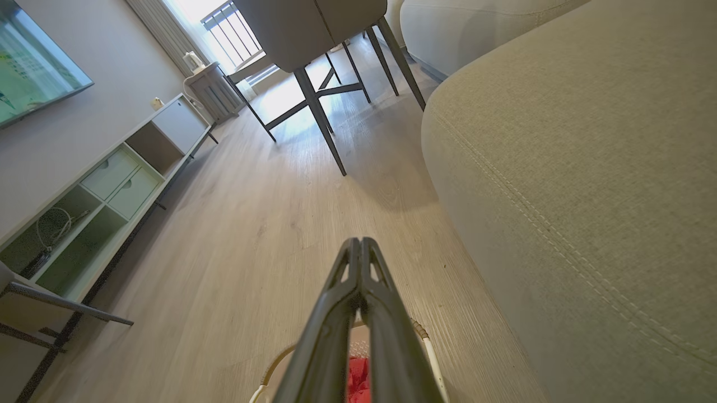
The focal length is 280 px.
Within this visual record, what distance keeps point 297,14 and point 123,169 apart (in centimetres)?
161.2

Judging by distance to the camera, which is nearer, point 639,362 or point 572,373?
point 639,362

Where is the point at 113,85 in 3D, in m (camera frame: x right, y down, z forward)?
(-2.204, -1.047, 2.420)

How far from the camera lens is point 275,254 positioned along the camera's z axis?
0.97 meters

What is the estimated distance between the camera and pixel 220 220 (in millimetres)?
1426

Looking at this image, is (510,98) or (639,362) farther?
(510,98)

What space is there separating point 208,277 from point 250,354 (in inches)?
19.58

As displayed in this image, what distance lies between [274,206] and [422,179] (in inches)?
27.12

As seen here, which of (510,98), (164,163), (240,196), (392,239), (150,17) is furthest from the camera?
(150,17)

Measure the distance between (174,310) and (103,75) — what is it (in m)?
2.55

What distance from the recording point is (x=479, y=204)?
32.0 centimetres

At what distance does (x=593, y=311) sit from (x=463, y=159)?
20.2 cm

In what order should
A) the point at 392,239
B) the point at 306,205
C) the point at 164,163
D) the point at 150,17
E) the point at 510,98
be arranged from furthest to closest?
the point at 150,17
the point at 164,163
the point at 306,205
the point at 392,239
the point at 510,98

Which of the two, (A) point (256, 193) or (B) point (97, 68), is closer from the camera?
(A) point (256, 193)

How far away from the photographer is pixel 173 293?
1.13 meters

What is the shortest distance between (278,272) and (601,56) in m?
0.88

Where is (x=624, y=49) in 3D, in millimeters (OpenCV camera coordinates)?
(263, -149, 259)

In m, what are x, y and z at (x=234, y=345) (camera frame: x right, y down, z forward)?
(-0.338, 0.400, 0.753)

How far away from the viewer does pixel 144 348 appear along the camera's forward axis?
94.9 cm

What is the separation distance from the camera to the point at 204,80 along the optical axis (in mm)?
3347

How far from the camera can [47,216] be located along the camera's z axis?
142.3 centimetres

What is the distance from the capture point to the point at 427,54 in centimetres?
119.2

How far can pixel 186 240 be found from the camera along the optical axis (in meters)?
1.46
